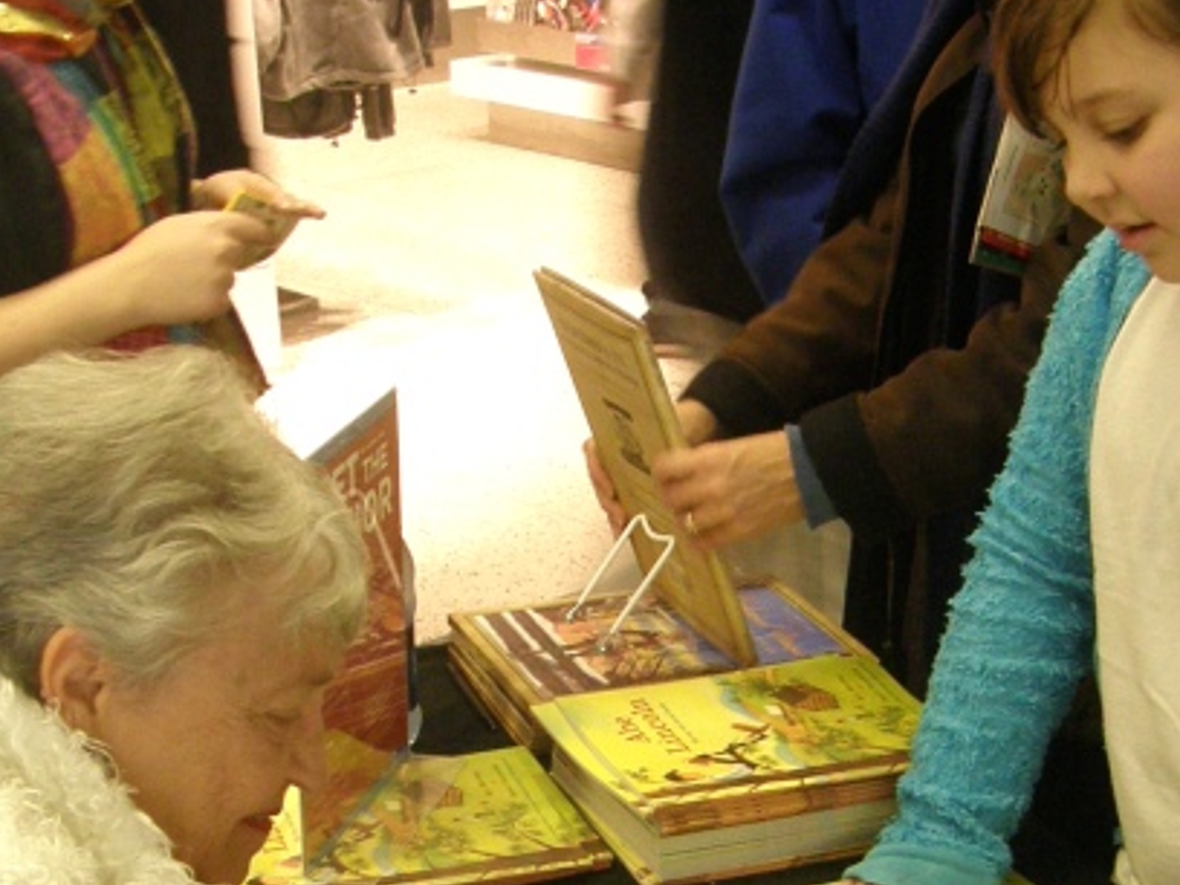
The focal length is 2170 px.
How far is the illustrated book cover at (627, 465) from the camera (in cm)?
199.5
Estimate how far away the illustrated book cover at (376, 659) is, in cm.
178.5
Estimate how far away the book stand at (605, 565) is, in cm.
203.5
